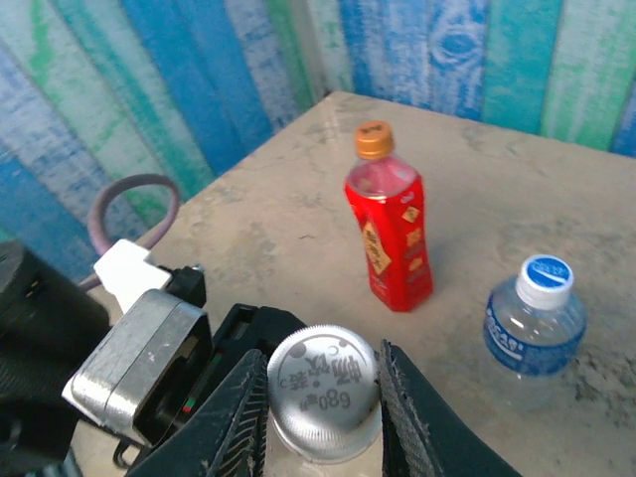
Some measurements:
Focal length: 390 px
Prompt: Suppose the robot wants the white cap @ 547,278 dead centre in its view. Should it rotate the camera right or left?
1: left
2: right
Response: 2

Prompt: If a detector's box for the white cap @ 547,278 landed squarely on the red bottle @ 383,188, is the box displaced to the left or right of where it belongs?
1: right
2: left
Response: 2

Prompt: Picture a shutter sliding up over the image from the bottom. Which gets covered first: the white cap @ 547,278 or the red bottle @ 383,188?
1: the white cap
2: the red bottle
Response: 1

